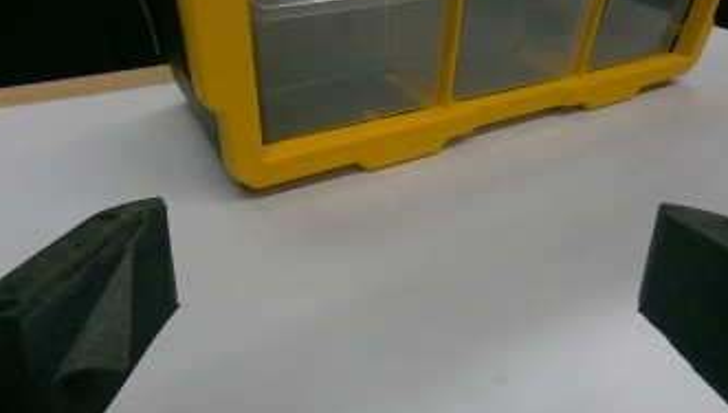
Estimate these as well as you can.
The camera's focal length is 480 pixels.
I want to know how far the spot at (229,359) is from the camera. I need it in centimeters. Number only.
17.0
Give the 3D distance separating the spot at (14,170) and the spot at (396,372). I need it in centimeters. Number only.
24.2
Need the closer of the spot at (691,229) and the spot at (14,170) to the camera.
spot at (691,229)
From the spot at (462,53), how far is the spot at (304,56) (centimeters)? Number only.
10.2
